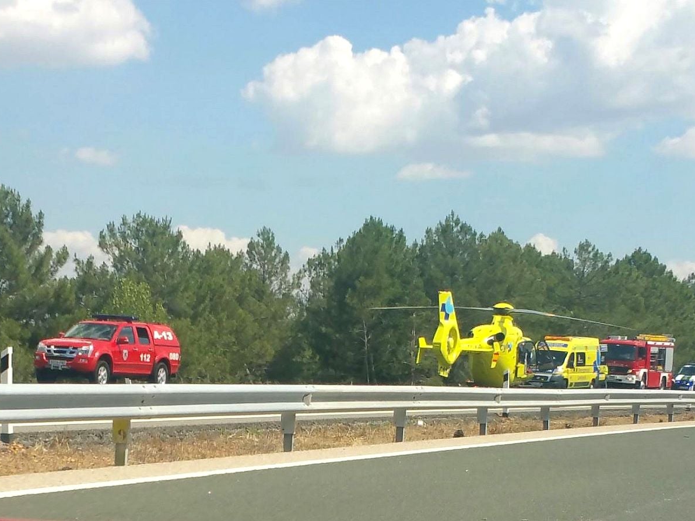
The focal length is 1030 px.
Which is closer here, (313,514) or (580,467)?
(313,514)

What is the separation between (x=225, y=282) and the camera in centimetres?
7435

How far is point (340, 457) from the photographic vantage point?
11099 millimetres

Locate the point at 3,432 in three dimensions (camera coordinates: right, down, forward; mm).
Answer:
(-4169, 2084, 12578)

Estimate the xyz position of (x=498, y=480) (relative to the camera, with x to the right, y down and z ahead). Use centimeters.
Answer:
(146, 213, 991)

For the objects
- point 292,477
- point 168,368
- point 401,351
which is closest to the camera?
point 292,477

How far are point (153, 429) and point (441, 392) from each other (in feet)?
13.6

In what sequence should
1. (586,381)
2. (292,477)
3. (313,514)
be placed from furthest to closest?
(586,381), (292,477), (313,514)

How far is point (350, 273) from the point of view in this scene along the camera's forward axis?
207ft

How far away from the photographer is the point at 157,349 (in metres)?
27.0

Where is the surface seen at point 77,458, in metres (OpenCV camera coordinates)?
(-2.85, 2.09, 10.93)

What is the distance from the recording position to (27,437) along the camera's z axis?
42.8 feet

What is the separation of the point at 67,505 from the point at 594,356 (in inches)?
1573

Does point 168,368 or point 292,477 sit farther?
point 168,368

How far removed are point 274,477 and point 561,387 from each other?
34.5 metres

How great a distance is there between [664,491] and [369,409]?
170 inches

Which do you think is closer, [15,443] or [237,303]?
[15,443]

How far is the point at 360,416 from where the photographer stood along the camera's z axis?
1917 cm

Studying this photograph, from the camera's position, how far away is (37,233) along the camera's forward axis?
188 ft

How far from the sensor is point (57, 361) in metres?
24.3

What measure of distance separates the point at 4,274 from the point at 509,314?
1149 inches

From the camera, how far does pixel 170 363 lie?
2787cm

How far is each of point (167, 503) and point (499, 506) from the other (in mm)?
2681
